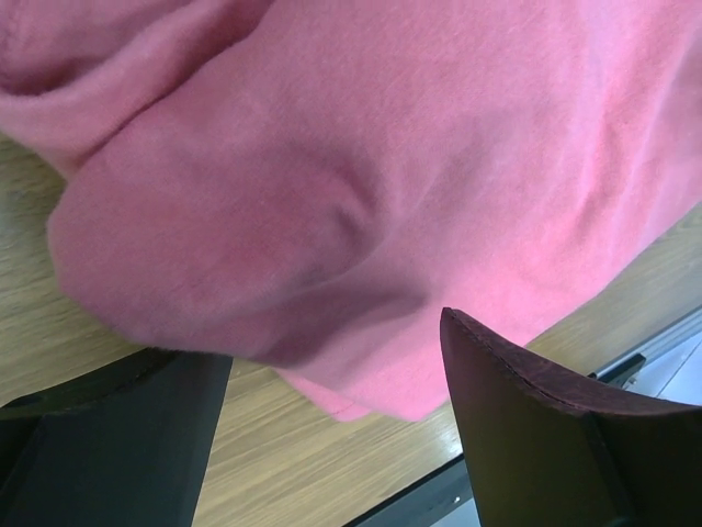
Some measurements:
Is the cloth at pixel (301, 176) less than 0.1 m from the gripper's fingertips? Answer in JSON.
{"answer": true}
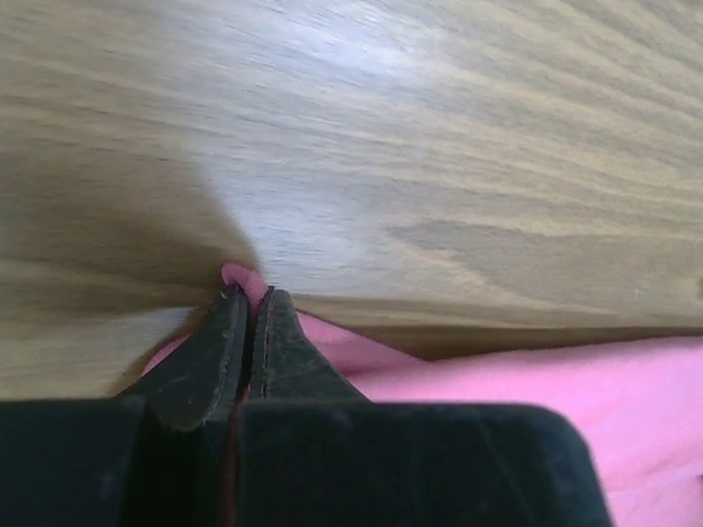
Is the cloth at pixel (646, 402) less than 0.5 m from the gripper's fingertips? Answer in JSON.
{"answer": true}
